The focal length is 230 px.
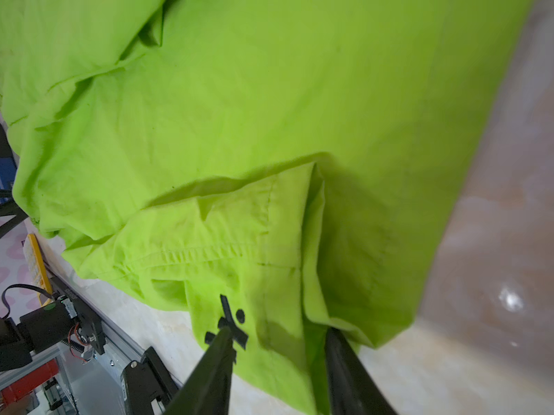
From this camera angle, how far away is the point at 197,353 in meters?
0.216

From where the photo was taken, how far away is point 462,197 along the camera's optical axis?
0.081 metres

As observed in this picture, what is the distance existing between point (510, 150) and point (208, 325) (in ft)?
0.507

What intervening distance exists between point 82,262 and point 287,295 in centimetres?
24.5

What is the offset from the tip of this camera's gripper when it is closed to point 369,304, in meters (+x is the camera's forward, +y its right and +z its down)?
(0.014, 0.044, -0.009)

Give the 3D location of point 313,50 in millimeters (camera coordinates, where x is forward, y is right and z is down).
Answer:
(94, 15, -59)

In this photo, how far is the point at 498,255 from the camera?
0.080m

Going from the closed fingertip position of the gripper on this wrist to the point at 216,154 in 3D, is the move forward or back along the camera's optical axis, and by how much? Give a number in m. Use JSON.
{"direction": "forward", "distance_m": 0.040}

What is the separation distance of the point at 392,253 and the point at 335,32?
0.085m

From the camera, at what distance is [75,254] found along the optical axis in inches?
9.82

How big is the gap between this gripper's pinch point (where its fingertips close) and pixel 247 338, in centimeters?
1.7

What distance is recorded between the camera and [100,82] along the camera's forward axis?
17.4 centimetres

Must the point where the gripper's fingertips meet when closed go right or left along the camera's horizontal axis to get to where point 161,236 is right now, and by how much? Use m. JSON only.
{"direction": "left", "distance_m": 0.070}

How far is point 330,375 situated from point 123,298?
296 millimetres

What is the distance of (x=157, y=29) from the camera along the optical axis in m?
0.130

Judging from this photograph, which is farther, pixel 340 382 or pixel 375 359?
pixel 375 359

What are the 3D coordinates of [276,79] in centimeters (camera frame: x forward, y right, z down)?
(10.4, 0.0, -5.3)

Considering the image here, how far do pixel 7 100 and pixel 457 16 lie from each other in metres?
0.400

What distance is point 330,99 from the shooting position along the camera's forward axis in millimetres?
95

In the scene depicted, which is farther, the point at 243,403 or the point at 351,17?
the point at 243,403

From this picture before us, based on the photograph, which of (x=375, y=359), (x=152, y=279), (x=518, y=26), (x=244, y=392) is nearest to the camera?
(x=518, y=26)

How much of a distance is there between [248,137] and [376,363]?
12.4cm

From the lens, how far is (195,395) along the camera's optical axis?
62mm

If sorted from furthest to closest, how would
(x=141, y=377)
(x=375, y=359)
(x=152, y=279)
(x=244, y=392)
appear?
(x=141, y=377) → (x=244, y=392) → (x=152, y=279) → (x=375, y=359)

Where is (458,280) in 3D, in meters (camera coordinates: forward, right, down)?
(0.088, 0.069, 0.026)

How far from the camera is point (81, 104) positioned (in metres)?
0.191
